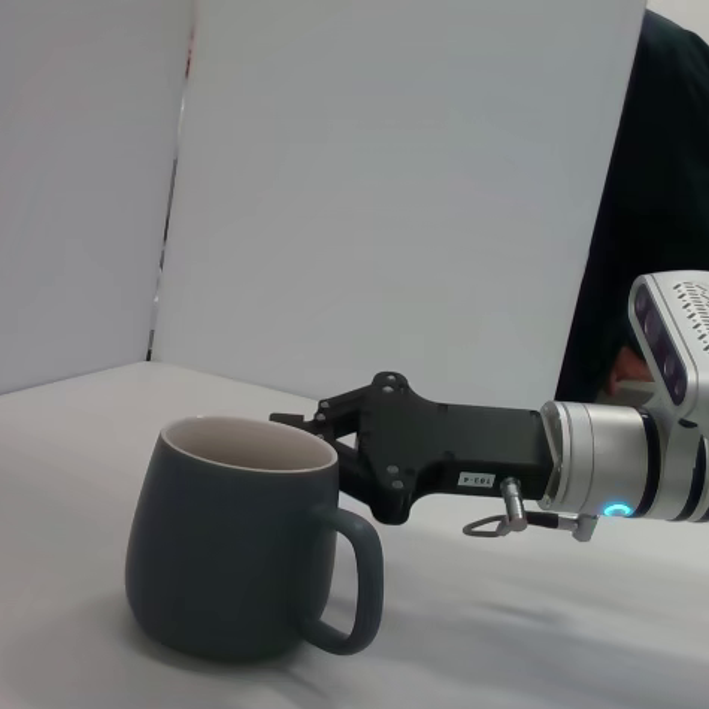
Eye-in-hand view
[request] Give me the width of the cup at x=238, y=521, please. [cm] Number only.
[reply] 11.0
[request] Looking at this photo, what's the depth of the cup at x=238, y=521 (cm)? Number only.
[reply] 37.4
